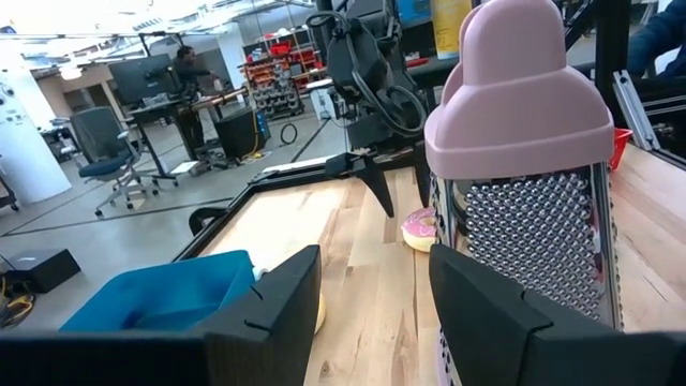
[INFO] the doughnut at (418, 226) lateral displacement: 8 cm right.
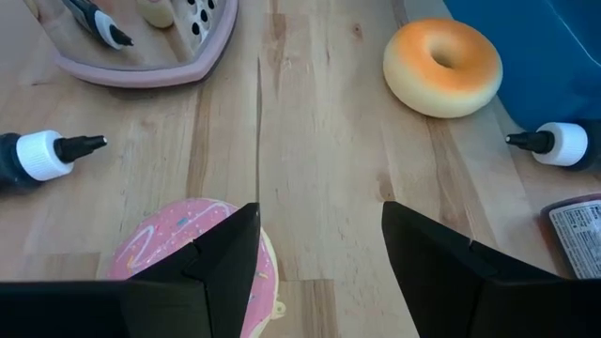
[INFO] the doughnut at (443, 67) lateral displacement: 9 cm right.
